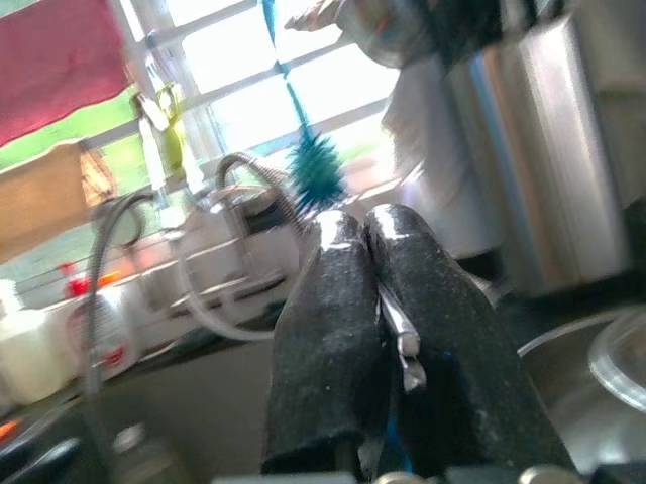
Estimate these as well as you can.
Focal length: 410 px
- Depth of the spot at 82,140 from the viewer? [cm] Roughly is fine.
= 64
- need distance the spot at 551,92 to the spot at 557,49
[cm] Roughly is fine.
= 3
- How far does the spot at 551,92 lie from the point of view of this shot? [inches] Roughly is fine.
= 13
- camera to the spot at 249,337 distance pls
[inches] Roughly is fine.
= 22
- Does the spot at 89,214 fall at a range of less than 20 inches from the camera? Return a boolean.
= false
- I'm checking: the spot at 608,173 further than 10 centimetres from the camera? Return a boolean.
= true
